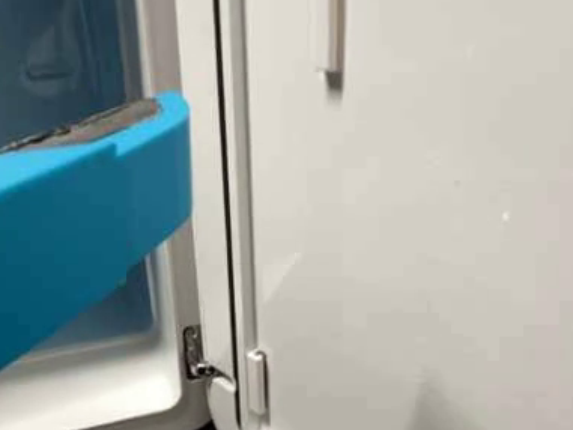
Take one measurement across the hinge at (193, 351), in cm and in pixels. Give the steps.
True span ≈ 2.8 cm
Edge pixels: (185, 329), (204, 378)
Span in pixels = √((204 − 185)² + (378 − 329)²) = 53 px
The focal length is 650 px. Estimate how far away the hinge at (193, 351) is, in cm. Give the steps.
Distance = focal length × true span ÷ span in pixels = 650 × 2.8 ÷ 53 = 34.3 cm
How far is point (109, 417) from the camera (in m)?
0.370
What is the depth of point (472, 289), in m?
0.215
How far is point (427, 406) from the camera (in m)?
0.245
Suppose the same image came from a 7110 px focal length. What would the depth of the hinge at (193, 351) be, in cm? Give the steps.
Distance = focal length × true span ÷ span in pixels = 7110 × 2.8 ÷ 53 = 375.6 cm
